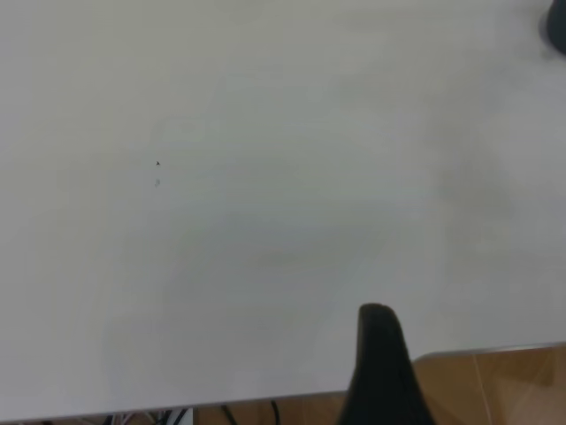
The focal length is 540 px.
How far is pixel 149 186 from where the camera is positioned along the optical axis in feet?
1.740

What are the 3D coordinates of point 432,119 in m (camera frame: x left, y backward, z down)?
(-0.149, -0.568, -0.104)

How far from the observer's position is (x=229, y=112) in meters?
0.569

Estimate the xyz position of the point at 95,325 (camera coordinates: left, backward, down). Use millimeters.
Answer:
(168, -473, 92)

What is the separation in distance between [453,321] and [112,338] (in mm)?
295

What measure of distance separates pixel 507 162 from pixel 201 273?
32.1 cm

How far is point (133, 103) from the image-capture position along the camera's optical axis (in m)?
0.573

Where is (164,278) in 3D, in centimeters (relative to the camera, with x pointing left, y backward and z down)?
(11.2, -49.1, 5.4)

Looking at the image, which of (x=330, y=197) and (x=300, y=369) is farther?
(x=330, y=197)

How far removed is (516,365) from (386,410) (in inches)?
59.77

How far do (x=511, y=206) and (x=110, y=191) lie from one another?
38.8 cm

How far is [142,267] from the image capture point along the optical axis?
495 mm

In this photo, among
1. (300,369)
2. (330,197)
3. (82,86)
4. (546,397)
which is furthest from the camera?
(546,397)

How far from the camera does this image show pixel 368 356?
3.98 inches

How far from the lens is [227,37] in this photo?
0.612 metres

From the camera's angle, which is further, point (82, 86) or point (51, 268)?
point (82, 86)

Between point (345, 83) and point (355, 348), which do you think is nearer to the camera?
point (355, 348)

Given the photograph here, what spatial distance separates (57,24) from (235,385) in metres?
0.450

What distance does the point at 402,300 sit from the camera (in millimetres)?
485

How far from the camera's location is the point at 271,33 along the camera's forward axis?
61.6 cm

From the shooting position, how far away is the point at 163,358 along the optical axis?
1.514 feet

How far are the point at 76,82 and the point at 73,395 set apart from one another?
0.323m

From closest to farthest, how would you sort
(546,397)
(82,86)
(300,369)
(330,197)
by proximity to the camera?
(300,369) < (330,197) < (82,86) < (546,397)
